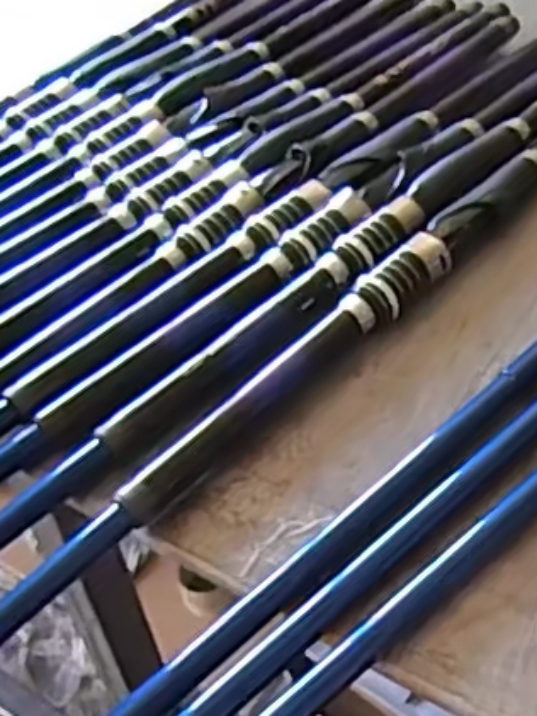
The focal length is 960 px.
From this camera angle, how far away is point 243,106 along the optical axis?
701 millimetres

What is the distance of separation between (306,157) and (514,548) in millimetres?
312

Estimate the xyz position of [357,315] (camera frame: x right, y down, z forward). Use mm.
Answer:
(48, -23, 509)

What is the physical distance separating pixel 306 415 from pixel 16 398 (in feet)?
0.477

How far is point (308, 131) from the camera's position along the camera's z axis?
644 millimetres

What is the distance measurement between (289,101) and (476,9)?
0.198 m

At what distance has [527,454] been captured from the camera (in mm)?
435

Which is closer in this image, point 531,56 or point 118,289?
point 118,289

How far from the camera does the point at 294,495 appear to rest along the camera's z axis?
450mm

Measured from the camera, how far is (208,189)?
61.1 centimetres

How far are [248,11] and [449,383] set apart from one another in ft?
1.571

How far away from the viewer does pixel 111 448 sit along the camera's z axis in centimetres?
47.2

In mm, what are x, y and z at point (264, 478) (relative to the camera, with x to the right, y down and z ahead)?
(-1, 57, 459)

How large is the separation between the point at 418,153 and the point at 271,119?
11.4cm

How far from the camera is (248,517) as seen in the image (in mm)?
446

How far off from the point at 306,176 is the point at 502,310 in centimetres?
16.4

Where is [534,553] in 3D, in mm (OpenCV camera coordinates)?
(113, 83, 404)

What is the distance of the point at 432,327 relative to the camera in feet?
1.700

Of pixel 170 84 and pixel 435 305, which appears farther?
pixel 170 84

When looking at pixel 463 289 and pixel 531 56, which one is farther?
pixel 531 56

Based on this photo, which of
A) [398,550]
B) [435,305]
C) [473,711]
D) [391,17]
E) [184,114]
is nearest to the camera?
[473,711]

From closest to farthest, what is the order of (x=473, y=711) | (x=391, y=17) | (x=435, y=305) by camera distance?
(x=473, y=711) → (x=435, y=305) → (x=391, y=17)

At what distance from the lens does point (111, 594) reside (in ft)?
2.268
